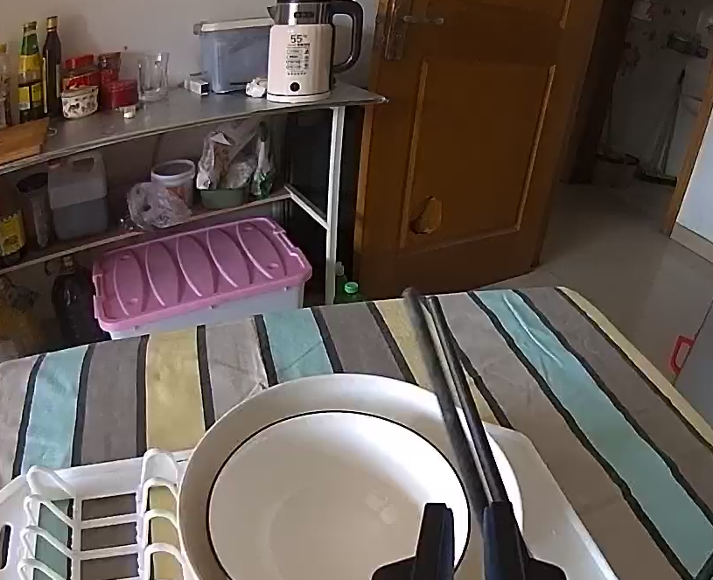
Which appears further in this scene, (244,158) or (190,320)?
(244,158)

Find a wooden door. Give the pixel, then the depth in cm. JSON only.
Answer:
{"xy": [481, 31], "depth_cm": 135.6}

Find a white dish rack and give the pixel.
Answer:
[0, 555]

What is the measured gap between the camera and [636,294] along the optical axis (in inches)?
77.93

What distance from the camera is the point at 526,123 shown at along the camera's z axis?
1618mm

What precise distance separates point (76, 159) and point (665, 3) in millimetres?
3530

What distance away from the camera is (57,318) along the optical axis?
1401mm

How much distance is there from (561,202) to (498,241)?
116.7cm

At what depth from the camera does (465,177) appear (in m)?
1.61

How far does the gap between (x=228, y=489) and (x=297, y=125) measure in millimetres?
1418

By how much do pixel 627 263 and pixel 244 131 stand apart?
176.5 cm

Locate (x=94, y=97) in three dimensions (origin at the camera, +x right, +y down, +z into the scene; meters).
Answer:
(-0.667, -0.493, 1.173)

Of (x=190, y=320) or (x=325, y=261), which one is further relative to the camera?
(x=325, y=261)

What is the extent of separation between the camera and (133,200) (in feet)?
4.45

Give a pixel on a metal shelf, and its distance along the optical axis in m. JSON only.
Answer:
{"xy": [131, 136], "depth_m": 0.986}

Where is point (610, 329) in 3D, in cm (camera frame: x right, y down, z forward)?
(24.7, 3.4, 48.6)

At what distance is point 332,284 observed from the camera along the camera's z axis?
145.8cm

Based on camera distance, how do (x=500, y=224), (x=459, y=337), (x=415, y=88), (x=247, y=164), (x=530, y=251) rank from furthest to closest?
(x=530, y=251), (x=500, y=224), (x=247, y=164), (x=415, y=88), (x=459, y=337)

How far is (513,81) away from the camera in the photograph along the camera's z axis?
150.3 cm

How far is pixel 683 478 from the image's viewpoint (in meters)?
0.32
